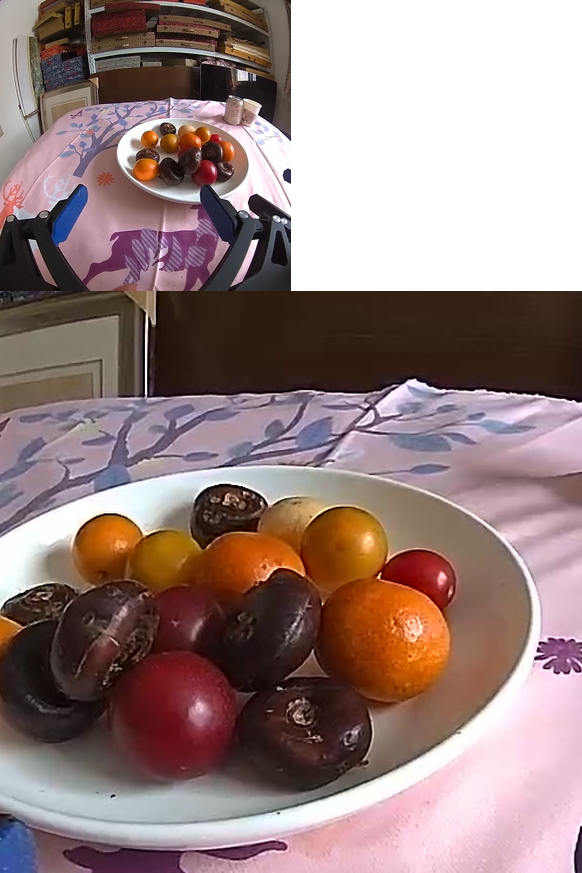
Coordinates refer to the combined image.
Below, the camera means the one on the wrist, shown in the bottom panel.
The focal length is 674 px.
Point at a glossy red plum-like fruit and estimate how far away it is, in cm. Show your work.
Location: (174, 714)
Edge pixels: (133, 668), (219, 763)
Size in pixels = sqrt((219 - 133)^2 + (763 - 668)^2) = 128 px
Actual size ≈ 3.9 cm
Depth = focal length * actual size / size in pixels = 674 * 3.9 / 128 = 20.5 cm
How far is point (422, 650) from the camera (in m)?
0.218
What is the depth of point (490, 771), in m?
0.217
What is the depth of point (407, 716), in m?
0.230
